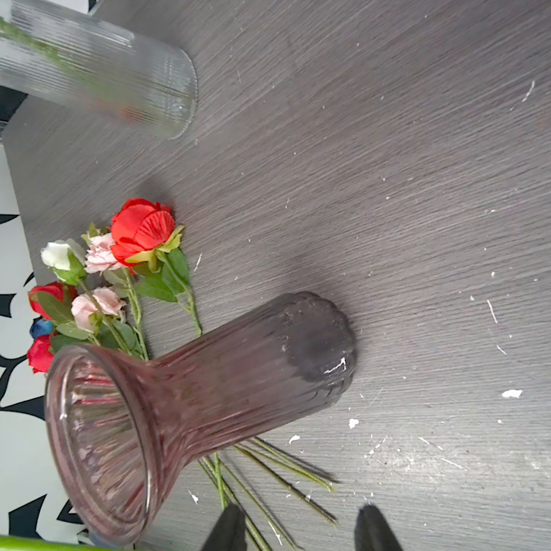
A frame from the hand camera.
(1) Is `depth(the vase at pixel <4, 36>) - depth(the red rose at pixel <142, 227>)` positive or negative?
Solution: negative
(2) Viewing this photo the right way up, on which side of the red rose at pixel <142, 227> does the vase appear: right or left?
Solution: left
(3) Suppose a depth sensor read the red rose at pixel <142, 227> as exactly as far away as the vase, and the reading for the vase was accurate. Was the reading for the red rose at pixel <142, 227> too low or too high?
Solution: too low
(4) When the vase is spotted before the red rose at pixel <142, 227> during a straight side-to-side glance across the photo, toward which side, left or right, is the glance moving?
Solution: right
